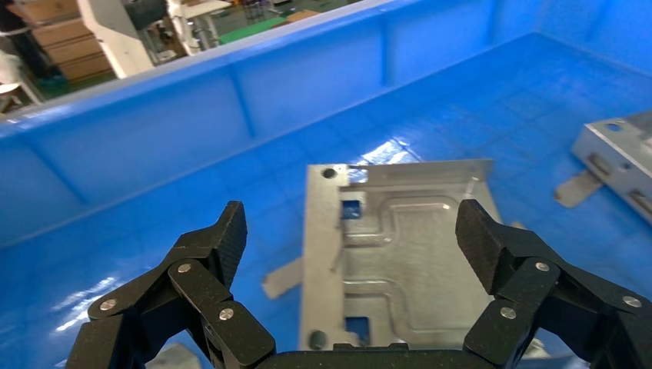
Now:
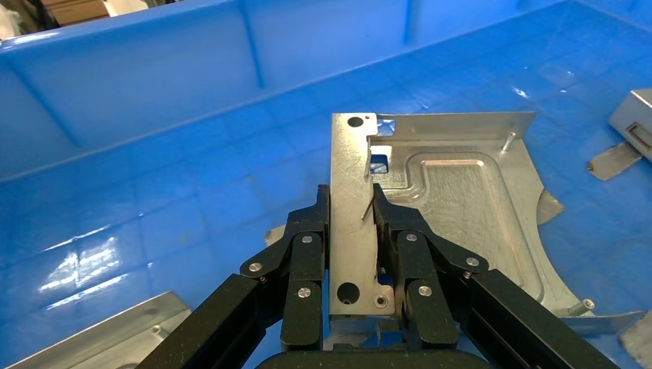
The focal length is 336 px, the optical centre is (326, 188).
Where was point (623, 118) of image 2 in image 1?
[582, 148]
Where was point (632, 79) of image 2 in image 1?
[591, 108]
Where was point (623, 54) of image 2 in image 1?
[582, 84]
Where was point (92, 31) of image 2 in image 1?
[96, 104]
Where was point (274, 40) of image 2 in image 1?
[261, 95]
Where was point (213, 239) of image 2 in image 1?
hidden
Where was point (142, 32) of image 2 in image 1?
[140, 100]
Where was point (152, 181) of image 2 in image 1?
[154, 233]
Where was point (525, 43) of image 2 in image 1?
[494, 77]
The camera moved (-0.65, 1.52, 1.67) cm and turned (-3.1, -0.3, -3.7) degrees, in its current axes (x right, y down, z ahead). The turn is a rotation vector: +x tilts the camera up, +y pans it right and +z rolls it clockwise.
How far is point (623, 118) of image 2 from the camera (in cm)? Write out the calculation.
In image 1: (582, 148)
Lens distortion: small
With the camera's turn undone = (582, 148) rotated by (3.1, 0.3, 3.7) degrees = (589, 146)
Disparity in x = 589 - 623 = -34 px
Pixels from centre = 589 - 326 = 263 px
Depth = (focal length * move right - pixels from centre * move ahead) / disparity = (336 * (-0.65) - 263 * 1.67) / (-34) = (-218.4 - 439.21) / (-34) = -657.61 / (-34) = 19.3 cm
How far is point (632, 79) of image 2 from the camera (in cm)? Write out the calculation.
In image 1: (591, 108)
Lens distortion: small
With the camera's turn undone = (591, 108) rotated by (3.1, 0.3, 3.7) degrees = (603, 106)
Disparity in x = 603 - 632 = -29 px
Pixels from centre = 603 - 326 = 277 px
Depth = (focal length * move right - pixels from centre * move ahead) / disparity = (336 * (-0.65) - 277 * 1.67) / (-29) = (-218.4 - 462.59) / (-29) = -680.99 / (-29) = 23.5 cm
